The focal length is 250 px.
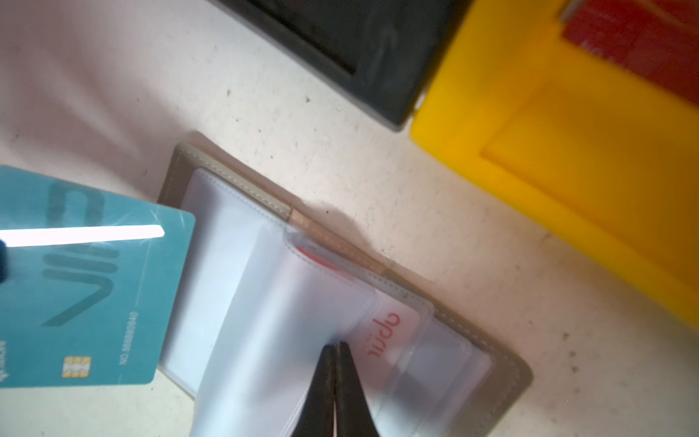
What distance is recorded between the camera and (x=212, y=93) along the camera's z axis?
10.4cm

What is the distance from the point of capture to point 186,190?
0.112 meters

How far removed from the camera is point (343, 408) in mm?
64

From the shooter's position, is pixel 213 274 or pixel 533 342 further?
pixel 213 274

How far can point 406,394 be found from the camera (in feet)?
0.308

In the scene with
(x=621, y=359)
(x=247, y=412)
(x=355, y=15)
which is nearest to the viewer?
(x=355, y=15)

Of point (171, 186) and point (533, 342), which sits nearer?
point (533, 342)

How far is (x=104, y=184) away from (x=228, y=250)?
80 millimetres

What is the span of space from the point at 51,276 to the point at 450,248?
5.68 inches

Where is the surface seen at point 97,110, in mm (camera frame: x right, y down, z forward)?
(-118, -50, 121)

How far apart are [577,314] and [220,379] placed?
0.138 metres

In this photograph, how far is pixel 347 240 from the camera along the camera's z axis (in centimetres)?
9.8

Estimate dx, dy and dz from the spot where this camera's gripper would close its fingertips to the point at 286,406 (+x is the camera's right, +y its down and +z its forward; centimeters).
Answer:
(-1.9, 2.2, 0.6)

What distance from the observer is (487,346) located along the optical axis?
0.089 metres

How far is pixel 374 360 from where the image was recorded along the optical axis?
3.67 inches

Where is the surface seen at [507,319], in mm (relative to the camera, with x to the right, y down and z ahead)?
(61, 34, 87)

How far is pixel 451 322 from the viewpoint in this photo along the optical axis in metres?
0.091

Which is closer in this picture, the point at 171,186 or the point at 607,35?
the point at 607,35

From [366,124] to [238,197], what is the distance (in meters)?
0.060

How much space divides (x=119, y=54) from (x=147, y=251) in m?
0.089

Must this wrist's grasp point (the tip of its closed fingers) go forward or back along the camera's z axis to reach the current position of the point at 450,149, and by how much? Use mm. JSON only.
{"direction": "back", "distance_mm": 40}

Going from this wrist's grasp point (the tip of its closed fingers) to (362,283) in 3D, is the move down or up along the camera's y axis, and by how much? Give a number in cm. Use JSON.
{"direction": "up", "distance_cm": 2.8}

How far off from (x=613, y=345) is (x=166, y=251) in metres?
0.162

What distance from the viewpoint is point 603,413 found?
0.083 m

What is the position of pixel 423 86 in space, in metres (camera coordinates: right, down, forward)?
(0.018, -0.025, 0.050)

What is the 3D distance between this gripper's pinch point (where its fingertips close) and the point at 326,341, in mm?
6

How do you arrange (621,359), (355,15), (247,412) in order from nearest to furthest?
(355,15)
(621,359)
(247,412)
